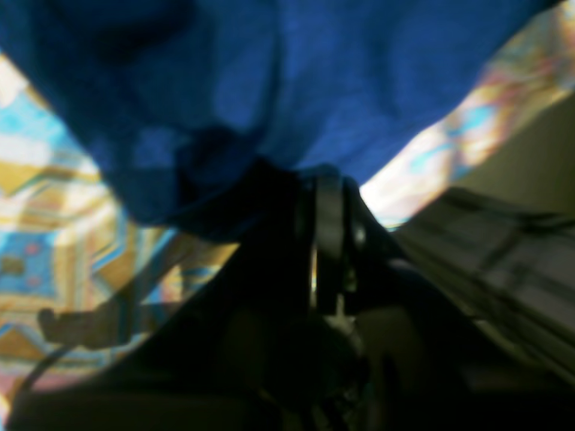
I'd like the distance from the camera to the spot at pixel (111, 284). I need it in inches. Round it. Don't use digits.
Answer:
Six inches
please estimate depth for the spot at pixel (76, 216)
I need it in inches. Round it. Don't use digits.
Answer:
Five inches
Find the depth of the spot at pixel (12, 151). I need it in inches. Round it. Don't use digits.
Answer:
Five inches
